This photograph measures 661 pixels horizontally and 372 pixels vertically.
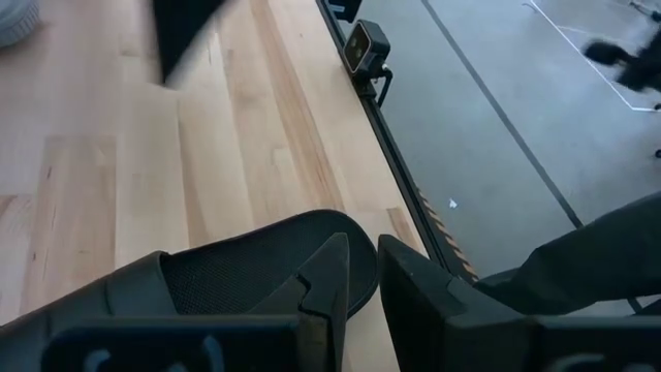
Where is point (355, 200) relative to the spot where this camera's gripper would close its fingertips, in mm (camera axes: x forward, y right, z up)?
(185, 10, 9)

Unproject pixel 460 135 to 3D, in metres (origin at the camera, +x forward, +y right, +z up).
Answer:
(1.723, 0.655, 0.277)

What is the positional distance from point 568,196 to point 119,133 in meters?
2.042

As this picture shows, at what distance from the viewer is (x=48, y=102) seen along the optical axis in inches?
9.73

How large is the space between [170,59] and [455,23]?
2.680 meters

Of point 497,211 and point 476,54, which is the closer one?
point 497,211

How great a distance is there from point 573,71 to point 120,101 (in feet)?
10.742

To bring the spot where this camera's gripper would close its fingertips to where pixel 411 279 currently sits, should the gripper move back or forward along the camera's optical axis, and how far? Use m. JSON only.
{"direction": "back", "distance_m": 0.037}

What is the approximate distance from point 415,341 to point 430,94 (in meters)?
1.923

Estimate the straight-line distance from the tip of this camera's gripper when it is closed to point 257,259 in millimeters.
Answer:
121

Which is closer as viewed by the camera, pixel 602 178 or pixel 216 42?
pixel 216 42

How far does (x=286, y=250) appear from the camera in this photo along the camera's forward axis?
0.223m

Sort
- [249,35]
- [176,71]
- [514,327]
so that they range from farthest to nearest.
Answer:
[249,35], [176,71], [514,327]

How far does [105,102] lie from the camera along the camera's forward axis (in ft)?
0.865

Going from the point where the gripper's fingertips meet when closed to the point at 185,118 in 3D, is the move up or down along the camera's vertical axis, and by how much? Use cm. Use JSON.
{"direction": "up", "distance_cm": 7.9}

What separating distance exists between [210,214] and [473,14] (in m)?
2.985

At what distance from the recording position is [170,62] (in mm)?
209

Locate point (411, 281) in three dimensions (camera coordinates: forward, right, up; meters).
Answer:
(0.072, 0.017, -0.020)

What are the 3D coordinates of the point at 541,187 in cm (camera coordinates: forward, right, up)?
(171.2, 107.5, 1.0)

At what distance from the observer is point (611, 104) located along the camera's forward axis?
252.7 cm

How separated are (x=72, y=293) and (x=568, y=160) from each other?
2.322 m

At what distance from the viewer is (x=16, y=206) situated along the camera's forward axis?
0.204 meters

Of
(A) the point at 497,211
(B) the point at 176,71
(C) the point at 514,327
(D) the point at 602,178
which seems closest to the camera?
(C) the point at 514,327

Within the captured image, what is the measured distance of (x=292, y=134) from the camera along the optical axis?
0.313m

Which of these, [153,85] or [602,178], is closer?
[153,85]

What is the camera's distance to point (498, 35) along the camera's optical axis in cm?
254.8

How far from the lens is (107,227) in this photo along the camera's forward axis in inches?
8.48
